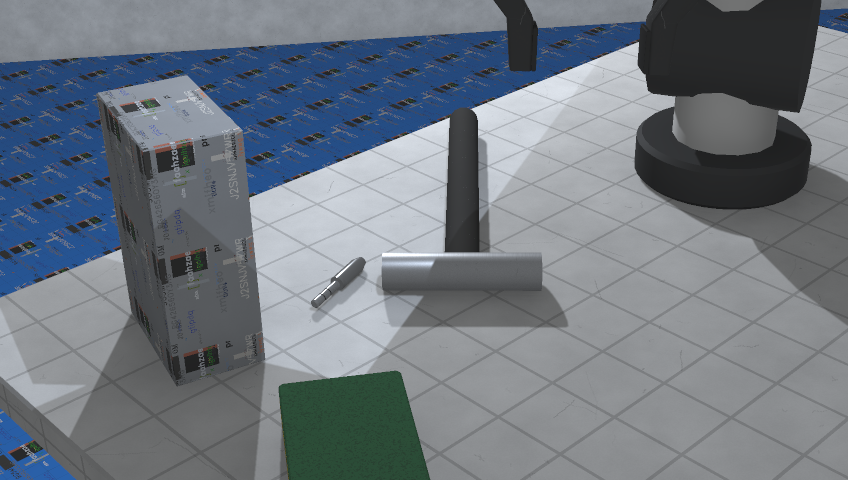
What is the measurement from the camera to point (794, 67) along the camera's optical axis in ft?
2.890

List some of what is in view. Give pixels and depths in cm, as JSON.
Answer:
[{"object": "box", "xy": [184, 226], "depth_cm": 70.5}]

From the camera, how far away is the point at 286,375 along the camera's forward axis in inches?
29.90

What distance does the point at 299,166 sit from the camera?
304.4cm

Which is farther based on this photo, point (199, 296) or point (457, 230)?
point (457, 230)

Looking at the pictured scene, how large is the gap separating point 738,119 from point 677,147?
0.054 metres

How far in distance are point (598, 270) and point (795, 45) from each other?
0.218 meters

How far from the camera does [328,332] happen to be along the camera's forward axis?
2.629 feet

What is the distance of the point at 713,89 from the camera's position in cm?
92.3

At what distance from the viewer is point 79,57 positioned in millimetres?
3754

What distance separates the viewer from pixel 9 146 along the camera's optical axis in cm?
318.2

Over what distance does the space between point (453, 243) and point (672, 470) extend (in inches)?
9.84

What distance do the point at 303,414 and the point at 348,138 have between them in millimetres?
2539

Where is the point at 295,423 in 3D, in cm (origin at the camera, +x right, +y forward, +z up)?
(-7.1, 67.1, -10.2)

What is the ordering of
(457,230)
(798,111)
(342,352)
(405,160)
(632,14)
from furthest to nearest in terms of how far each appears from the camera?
(632,14), (405,160), (798,111), (457,230), (342,352)

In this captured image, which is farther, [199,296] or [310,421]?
[199,296]

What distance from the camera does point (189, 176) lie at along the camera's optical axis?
0.692 meters

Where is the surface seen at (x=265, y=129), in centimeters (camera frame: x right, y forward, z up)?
(-42.6, 324.8, 29.7)
